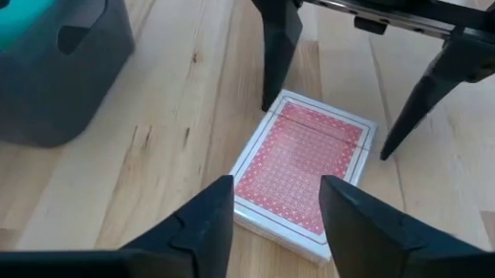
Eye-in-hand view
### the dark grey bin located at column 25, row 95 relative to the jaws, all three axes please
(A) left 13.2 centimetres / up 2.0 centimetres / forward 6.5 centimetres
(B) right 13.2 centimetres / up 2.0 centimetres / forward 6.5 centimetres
A

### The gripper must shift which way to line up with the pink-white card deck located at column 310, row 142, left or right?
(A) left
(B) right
B

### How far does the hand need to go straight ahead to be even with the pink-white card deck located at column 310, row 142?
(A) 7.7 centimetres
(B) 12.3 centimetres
A

